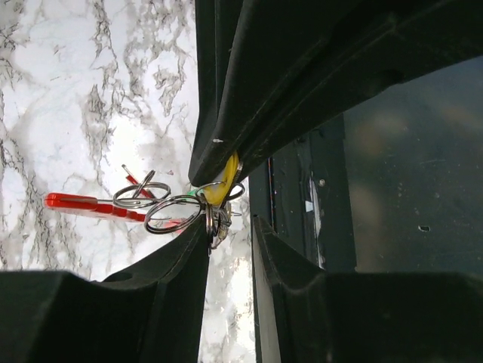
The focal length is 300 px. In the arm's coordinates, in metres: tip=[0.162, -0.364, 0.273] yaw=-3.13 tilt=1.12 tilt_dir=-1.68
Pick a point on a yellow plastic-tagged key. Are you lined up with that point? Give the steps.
Yellow plastic-tagged key: pixel (215, 193)
Going straight down, the gripper lands at: (194, 241)
Error right in the image ≈ -0.014 m (as if seen from straight overhead; perspective puts the point's pixel right of the landing spot)
Error up in the image ≈ 0.006 m
Image right, in the arm's axes = (cos(yaw), sin(yaw)) = (cos(-3.13), sin(-3.13)) = (-1.000, -0.012)
Image up, in the arm's axes = (-sin(yaw), cos(yaw)) = (0.012, -1.000)
Move = error right × image right + error up × image up = -0.014 × (-1.000, -0.012) + 0.006 × (0.012, -1.000) = (0.014, -0.006) m
Target = tip + move = (0.162, -0.364) + (0.014, -0.006) = (0.176, -0.370) m
Distance to move = √(0.014² + (-0.006)²) = 0.015 m
Lined up (within 0.02 m)? 0.015 < 0.02, so yes
